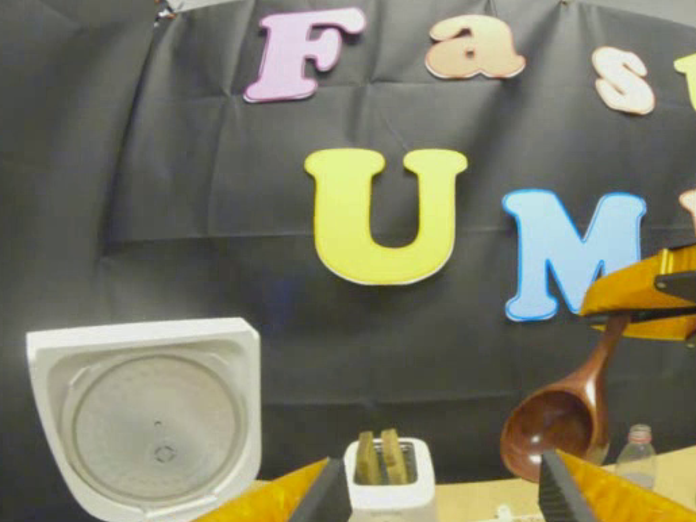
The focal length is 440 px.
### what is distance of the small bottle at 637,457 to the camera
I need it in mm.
It's about 435 millimetres away.

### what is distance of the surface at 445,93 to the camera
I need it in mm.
It's about 949 millimetres away.

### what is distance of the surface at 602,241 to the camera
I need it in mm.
It's about 844 millimetres away.

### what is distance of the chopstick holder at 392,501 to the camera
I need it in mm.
It's about 486 millimetres away.

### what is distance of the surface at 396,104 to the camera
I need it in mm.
It's about 960 millimetres away.

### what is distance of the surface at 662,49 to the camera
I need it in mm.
It's about 879 millimetres away.

